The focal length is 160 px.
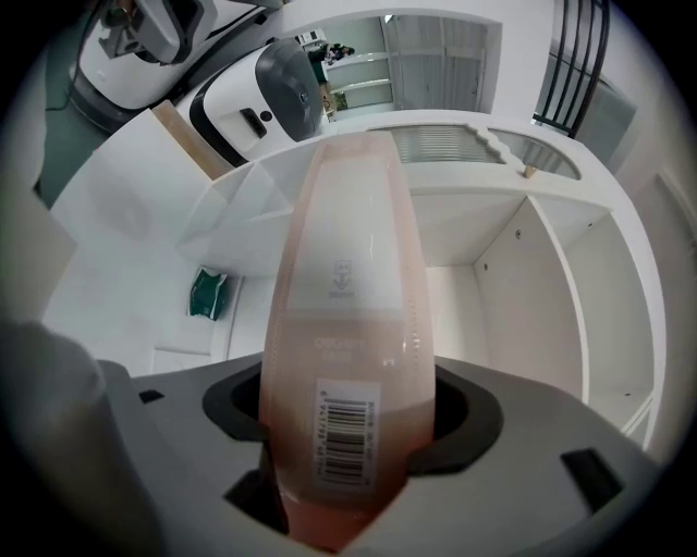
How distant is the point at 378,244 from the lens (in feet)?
0.311

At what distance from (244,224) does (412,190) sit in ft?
0.919

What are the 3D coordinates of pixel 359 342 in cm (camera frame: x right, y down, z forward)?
(0.5, 3.3, 7.8)

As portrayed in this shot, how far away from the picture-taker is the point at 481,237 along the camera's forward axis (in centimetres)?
25.9

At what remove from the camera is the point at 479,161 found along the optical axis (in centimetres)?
18.5

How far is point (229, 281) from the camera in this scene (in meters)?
0.524

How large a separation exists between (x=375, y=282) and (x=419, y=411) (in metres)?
0.071

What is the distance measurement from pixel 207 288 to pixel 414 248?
1.886ft

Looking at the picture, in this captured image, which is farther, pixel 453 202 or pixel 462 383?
pixel 453 202

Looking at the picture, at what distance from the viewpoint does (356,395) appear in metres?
0.069

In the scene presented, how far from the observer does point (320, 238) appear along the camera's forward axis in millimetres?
97

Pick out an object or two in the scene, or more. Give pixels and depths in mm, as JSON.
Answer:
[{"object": "box", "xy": [345, 326], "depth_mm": 81}]

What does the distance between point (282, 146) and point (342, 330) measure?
93.2 centimetres

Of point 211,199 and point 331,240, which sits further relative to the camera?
point 211,199

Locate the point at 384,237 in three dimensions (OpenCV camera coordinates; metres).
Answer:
(0.021, -0.023, 0.096)

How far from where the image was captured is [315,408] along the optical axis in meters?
0.069

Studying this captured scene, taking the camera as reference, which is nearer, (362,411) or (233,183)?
(362,411)

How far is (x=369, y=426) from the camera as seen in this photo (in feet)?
0.205
